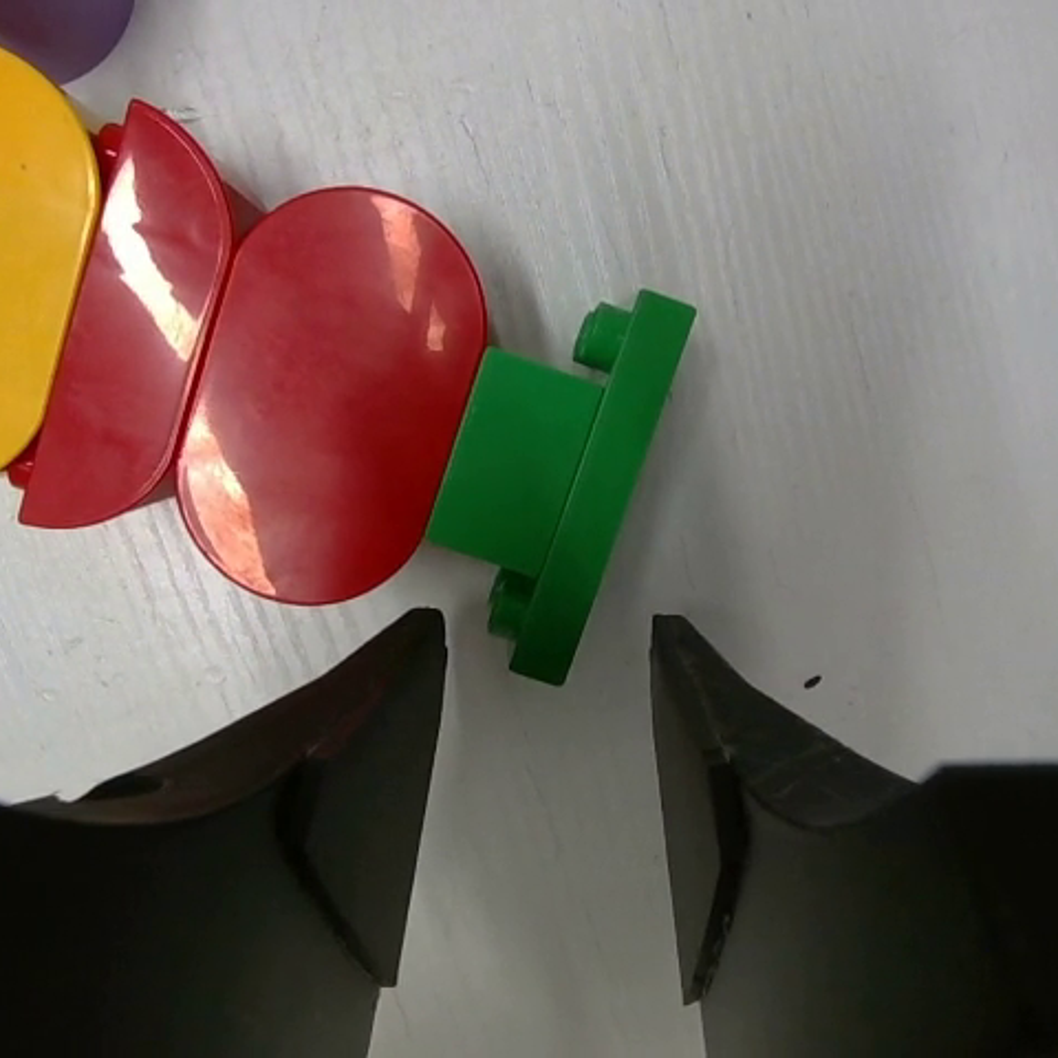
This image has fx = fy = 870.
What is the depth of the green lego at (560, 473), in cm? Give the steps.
Real size ≈ 2.8 cm
Endpoints: (460, 437), (628, 498)
Size in pixels = √((628 − 460)² + (498 − 437)²) = 179 px
Distance = focal length × real size / size in pixels = 870 × 2.8 / 179 = 13.6 cm
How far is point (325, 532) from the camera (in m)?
0.133
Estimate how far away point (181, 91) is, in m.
0.149
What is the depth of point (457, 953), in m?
0.179
